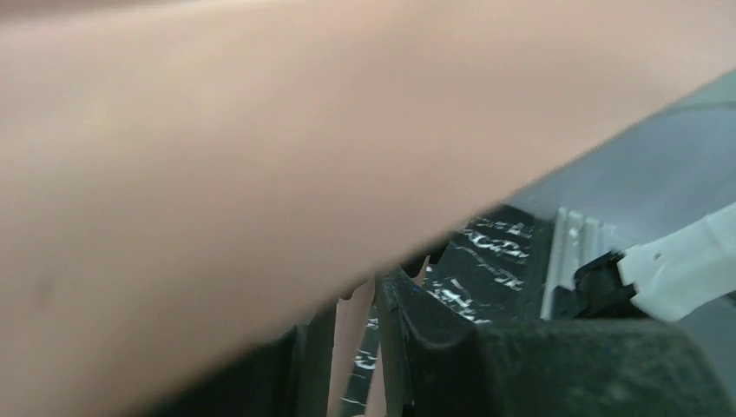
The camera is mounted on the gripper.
**Report the depth value at the spot at pixel (418, 313). Use a full sentence.**
The camera is separated from the spot at pixel (418, 313) by 3.3 in.

**What's the camera depth reading for the spot at pixel (594, 315)? Use a full sentence.**
From the viewpoint of this photo, the spot at pixel (594, 315) is 15.0 in away.

**how far away is the spot at pixel (634, 236) from the camera in this shot
Use a full sentence.**
The picture puts the spot at pixel (634, 236) at a depth of 25.7 in.

**What's the camera depth reading for the spot at pixel (542, 314)? Use a full sentence.**
The z-distance from the camera to the spot at pixel (542, 314) is 20.4 in.

**Estimate the true distance between the spot at pixel (502, 254) and the spot at pixel (594, 315). Use a full sentence.**
Measured point to point, the spot at pixel (502, 254) and the spot at pixel (594, 315) are 8.4 in apart.

**Depth of the spot at pixel (626, 208) from the viewer? Tell me briefly.**
The depth of the spot at pixel (626, 208) is 24.8 in.

